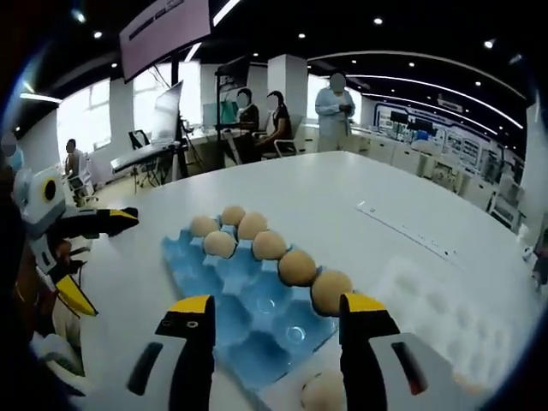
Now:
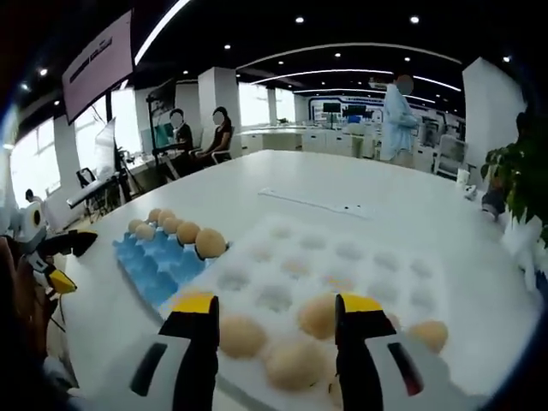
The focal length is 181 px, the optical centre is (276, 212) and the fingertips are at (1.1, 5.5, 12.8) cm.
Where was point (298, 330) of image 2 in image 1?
out of view
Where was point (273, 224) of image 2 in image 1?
[398, 271]
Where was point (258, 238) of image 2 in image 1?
[387, 289]
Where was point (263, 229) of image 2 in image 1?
[389, 275]
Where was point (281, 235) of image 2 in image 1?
[410, 289]
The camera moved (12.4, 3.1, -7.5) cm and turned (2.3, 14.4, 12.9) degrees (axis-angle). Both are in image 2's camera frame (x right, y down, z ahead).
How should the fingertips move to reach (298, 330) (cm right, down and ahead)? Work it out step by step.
Same point in image 1: out of view, so can't triangulate
Estimated depth ≈ 13.4 cm
Right of the camera ≈ 1.9 cm
Down from the camera ≈ 10.3 cm
Offset = (right, down, depth) − fingertips = (1.9, 10.3, 13.4) − (1.1, 5.5, 12.8) = (0.8, 4.8, 0.6) cm
Would closing now pinch that exact spot? no
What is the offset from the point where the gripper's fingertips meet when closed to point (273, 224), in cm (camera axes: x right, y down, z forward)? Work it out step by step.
Same point in image 1: (398, 271)
Lens distortion: too large to triangulate
Estimated depth ≈ 28.9 cm
Right of the camera = (x − centre x) × depth / focal length = (273 − 276) × 28.9 / 181 = -0.5 cm
Down from the camera = (y − centre y) × depth / focal length = (224 − 212) × 28.9 / 181 = 1.9 cm
Offset = (right, down, depth) − fingertips = (-0.5, 1.9, 28.9) − (1.1, 5.5, 12.8) = (-1.6, -3.6, 16.1) cm
Would closing now pinch that exact spot? no
